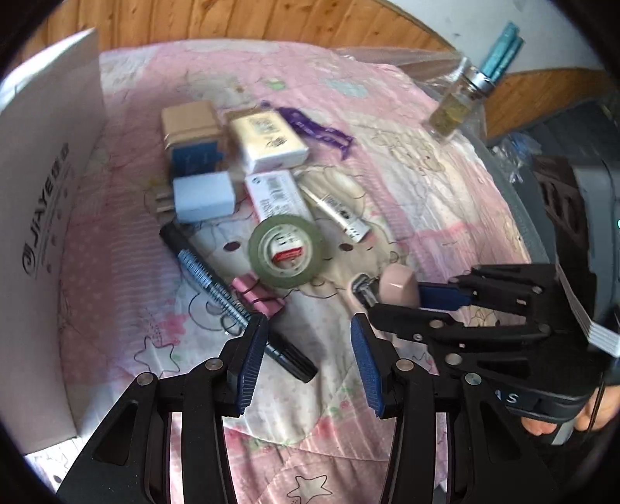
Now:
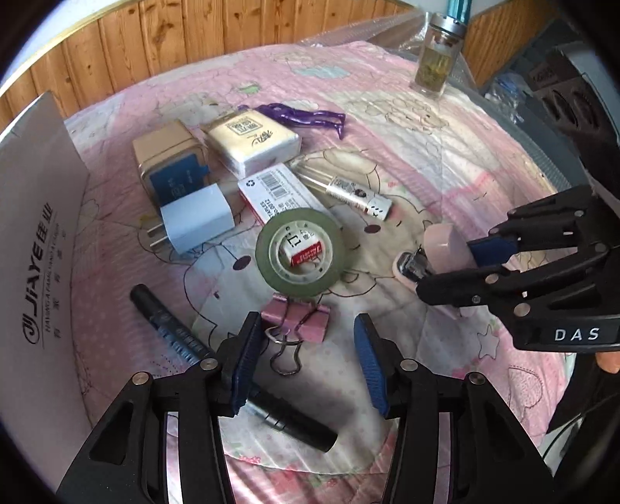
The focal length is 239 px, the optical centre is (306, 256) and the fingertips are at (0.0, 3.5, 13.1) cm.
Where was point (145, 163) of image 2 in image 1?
[171, 136]
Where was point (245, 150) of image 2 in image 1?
[258, 149]
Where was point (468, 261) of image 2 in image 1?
[415, 302]
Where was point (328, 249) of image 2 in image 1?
[307, 255]
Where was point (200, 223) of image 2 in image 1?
[206, 203]
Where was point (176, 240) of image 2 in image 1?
[181, 213]
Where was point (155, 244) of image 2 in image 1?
[161, 211]
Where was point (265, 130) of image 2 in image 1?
[281, 135]
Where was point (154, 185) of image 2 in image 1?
[173, 157]
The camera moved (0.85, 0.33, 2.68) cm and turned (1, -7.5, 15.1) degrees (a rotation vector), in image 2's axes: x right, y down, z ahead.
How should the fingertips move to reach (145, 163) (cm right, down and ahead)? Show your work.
In image 1: (171, 136)
Lens distortion: significant, but it mostly cancels in the depth
With the camera's turn undone = (171, 136) rotated by (-1, 7.5, -15.1) degrees = (187, 181)
Disparity in x = 187 - 145 = 42 px
Pixels from centre = 187 - 306 = -119 px
Depth = (focal length * move right - pixels from centre * move ahead) / disparity = (239 * 0.85 - (-119) * 2.68) / 42 = (203.15 - (-318.92)) / 42 = 522.07 / 42 = 12.4 cm
Right of the camera: about -10.8 cm
Down from the camera: about -6.2 cm
Offset = (right, down, depth) - fingertips = (-10.8, -6.2, 12.4) - (0.0, 3.5, 13.1) = (-10.8, -9.7, -0.7) cm
Is that point where the fingertips would close? no
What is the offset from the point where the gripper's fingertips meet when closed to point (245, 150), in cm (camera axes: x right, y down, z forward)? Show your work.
In image 1: (258, 149)
Lens distortion: small
With the camera's turn undone = (258, 149) rotated by (-1, 7.5, -15.1) degrees = (265, 168)
Disparity in x = 265 - 245 = 20 px
Pixels from centre = 265 - 306 = -41 px
Depth = (focal length * move right - pixels from centre * move ahead) / disparity = (239 * 0.85 - (-41) * 2.68) / 20 = (203.15 - (-109.88)) / 20 = 313.03 / 20 = 15.7 cm
Right of the camera: about -4.5 cm
Down from the camera: about -7.7 cm
Offset = (right, down, depth) - fingertips = (-4.5, -7.7, 15.7) - (0.0, 3.5, 13.1) = (-4.5, -11.2, 2.6) cm
Is that point where the fingertips would close? no
